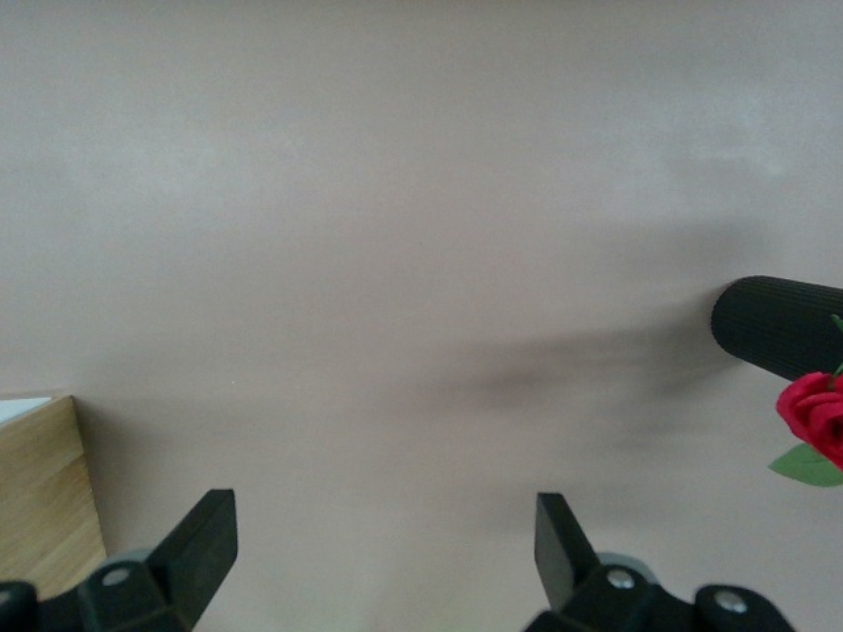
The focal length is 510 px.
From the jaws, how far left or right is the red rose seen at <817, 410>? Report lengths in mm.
187 mm right
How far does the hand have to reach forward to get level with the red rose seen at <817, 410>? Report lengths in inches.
2.4 in
